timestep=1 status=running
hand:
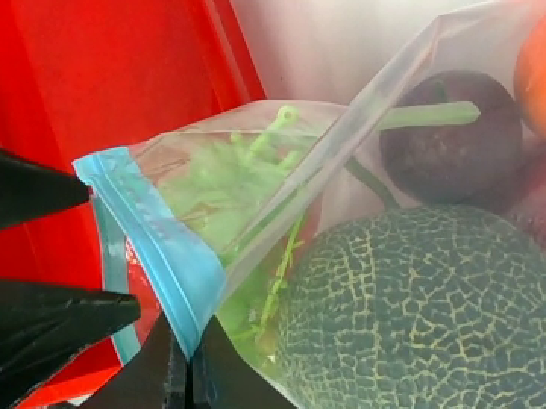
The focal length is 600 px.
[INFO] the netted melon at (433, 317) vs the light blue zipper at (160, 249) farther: The netted melon.
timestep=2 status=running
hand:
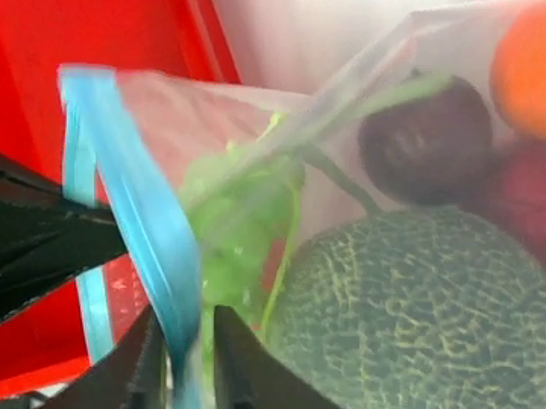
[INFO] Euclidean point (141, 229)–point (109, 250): 12.3 centimetres.
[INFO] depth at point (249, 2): 38.5 centimetres.
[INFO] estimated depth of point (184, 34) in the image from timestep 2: 31.7 centimetres.
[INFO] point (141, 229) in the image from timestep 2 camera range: 13.1 centimetres.
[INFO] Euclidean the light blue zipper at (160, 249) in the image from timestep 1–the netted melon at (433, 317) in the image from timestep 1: 11.6 centimetres.
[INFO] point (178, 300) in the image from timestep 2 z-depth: 12.9 centimetres.
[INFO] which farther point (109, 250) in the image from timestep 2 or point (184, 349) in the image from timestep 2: Point (109, 250) in the image from timestep 2.
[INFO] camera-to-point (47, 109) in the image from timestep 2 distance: 46.0 centimetres.
